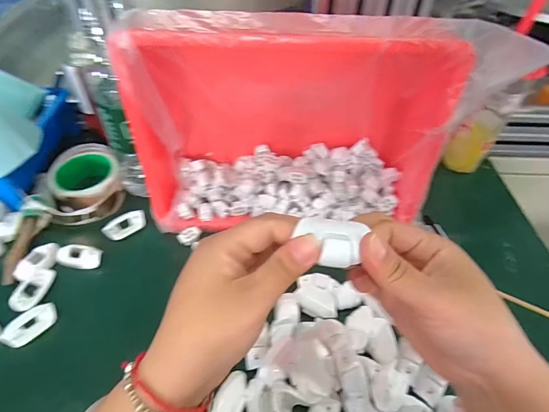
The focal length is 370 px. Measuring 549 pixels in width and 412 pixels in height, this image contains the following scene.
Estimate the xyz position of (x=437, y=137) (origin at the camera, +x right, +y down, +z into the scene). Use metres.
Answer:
(0.177, -0.075, 0.397)

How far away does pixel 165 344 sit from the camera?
19.9 centimetres

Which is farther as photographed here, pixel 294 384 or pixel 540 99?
pixel 540 99

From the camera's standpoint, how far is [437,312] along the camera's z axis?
7.92 inches

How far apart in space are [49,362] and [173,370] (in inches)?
13.09

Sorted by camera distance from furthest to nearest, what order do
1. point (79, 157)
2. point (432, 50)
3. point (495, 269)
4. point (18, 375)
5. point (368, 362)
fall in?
point (79, 157)
point (495, 269)
point (18, 375)
point (368, 362)
point (432, 50)

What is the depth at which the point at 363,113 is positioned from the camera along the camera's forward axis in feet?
1.489

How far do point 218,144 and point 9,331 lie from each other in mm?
326

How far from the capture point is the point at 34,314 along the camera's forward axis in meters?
0.409

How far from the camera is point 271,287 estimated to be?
8.14 inches

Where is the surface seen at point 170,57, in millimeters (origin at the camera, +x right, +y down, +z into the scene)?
(-101, -144, 355)

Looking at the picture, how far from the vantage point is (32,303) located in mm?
430

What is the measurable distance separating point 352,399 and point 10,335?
36.3 centimetres

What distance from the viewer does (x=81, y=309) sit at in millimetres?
457

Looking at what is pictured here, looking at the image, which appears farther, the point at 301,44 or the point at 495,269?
the point at 495,269

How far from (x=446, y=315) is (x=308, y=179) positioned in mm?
310

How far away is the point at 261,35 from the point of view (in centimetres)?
33.5

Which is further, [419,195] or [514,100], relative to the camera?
[514,100]

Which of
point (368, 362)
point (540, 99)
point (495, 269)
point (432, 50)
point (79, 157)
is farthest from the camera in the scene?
point (540, 99)

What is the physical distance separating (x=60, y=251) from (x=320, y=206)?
0.340 meters

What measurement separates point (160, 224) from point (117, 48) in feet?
0.746

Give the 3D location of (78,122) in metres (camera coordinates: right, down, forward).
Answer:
(-0.358, -0.153, 0.668)

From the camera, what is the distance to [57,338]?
1.440 feet
